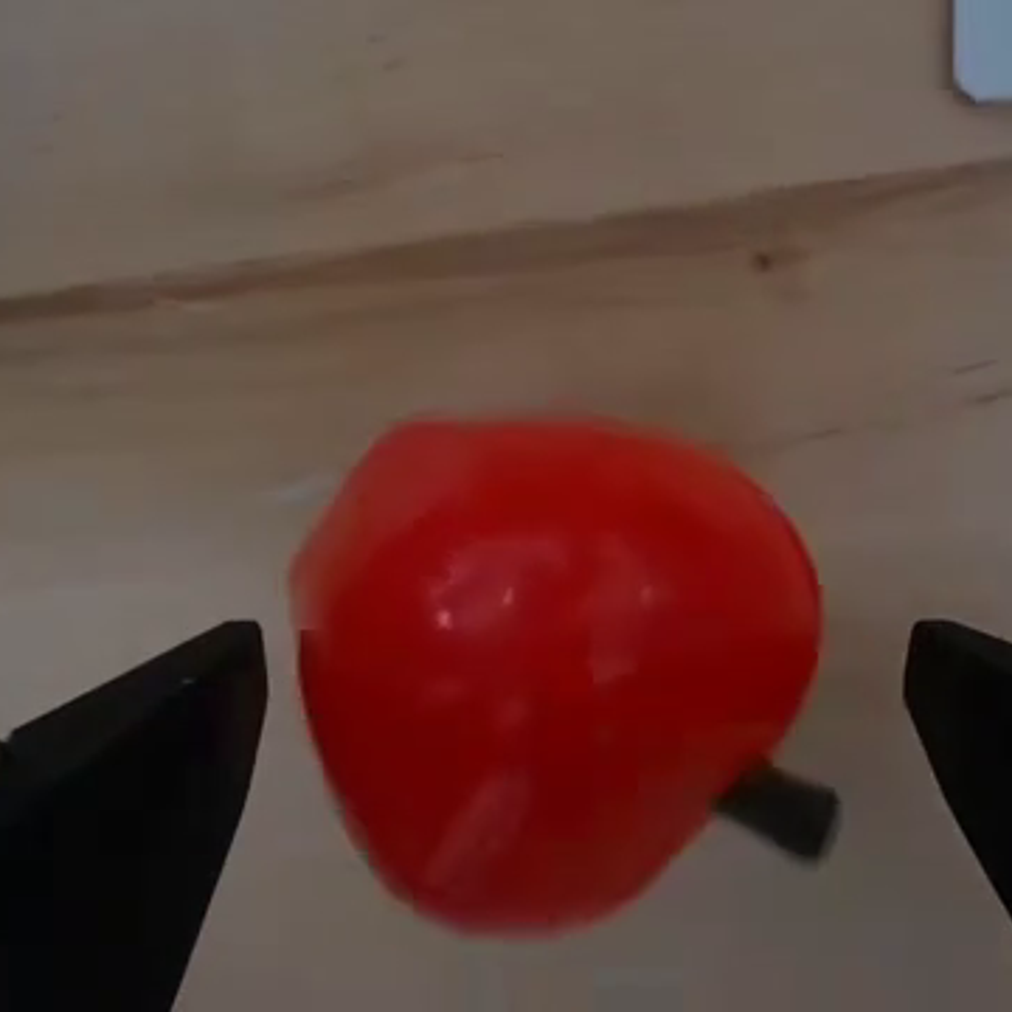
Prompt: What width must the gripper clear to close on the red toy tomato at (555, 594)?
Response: roughly 2.0 inches

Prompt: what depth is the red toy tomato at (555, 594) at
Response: roughly 3.2 inches

